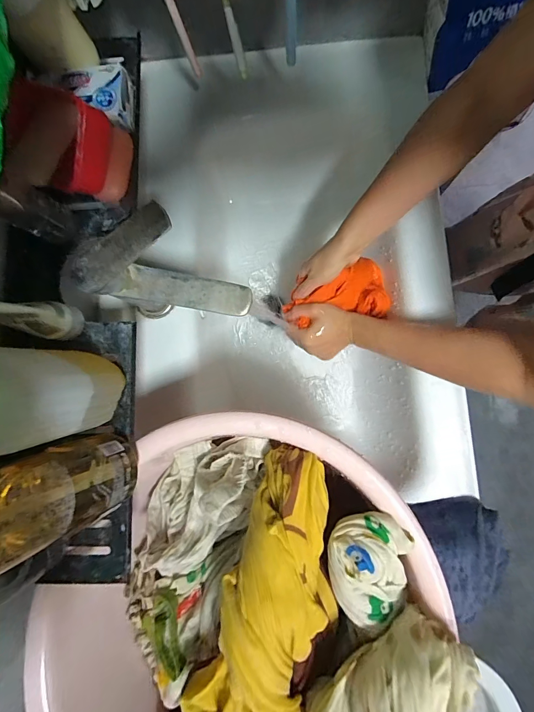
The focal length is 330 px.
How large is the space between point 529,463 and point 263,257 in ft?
4.051

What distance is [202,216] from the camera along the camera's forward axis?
57.5 cm

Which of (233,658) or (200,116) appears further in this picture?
(200,116)

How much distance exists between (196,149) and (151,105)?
91mm

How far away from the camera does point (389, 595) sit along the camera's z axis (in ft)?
1.017

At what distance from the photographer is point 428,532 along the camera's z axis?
433mm

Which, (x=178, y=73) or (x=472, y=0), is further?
(x=178, y=73)

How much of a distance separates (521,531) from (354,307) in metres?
1.197

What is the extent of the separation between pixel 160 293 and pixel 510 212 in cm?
51.4

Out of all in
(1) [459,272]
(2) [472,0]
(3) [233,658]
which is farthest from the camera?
(1) [459,272]

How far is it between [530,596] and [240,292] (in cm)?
147.6

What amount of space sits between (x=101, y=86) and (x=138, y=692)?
677 millimetres

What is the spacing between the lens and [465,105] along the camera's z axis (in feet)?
0.969

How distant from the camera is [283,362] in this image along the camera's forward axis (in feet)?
2.008

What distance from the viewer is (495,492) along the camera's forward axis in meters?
1.212

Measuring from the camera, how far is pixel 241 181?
0.567 meters

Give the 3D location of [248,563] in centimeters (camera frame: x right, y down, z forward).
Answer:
(-1.5, 17.1, 30.7)

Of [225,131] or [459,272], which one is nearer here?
[225,131]

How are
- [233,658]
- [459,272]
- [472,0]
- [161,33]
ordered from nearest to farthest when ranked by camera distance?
[233,658] → [472,0] → [161,33] → [459,272]

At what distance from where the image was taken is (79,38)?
315mm

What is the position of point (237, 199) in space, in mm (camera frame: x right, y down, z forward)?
(-54, -298, 580)

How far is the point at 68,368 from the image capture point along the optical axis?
0.276 metres

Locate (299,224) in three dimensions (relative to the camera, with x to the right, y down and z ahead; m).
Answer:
(0.065, -0.266, 0.613)
